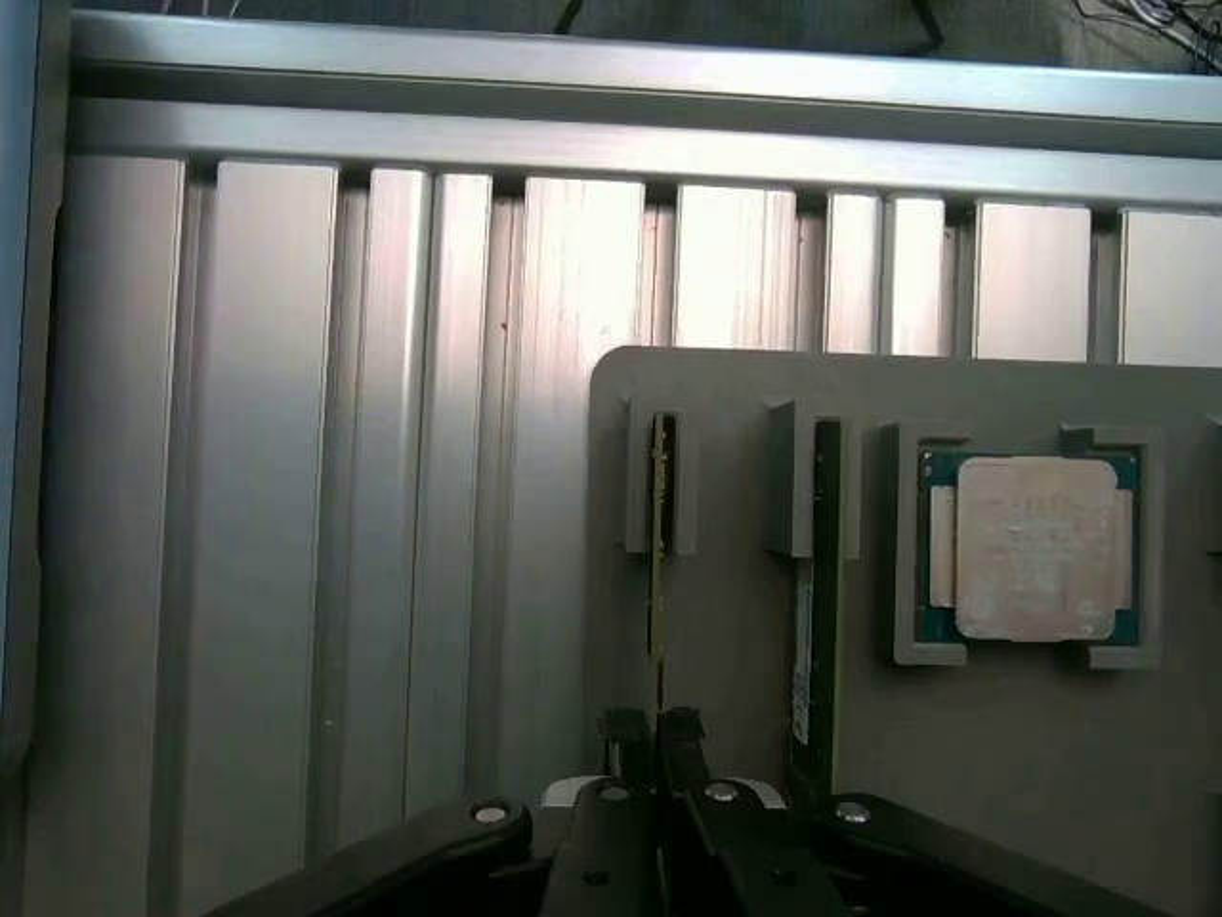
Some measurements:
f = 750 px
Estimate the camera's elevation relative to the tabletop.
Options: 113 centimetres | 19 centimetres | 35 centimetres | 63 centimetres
19 centimetres
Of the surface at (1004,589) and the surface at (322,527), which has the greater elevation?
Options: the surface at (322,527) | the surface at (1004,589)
the surface at (1004,589)
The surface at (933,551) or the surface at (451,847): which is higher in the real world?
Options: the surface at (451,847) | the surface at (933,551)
the surface at (451,847)
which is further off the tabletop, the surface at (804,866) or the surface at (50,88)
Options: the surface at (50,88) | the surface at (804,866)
the surface at (804,866)
